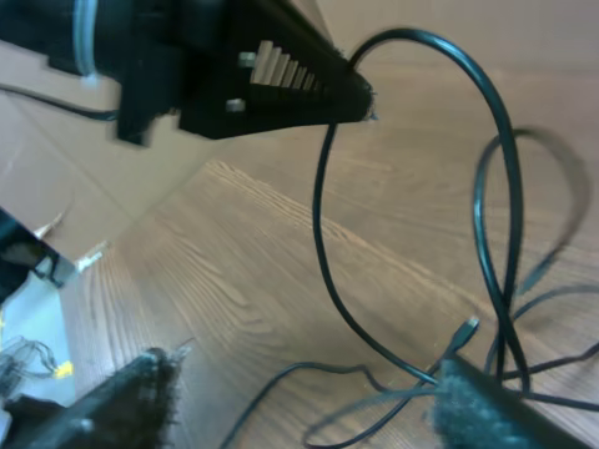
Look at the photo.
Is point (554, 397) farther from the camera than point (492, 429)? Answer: Yes.
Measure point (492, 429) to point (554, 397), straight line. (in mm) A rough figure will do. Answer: Best guess: 307 mm.
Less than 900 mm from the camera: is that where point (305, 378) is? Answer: Yes.
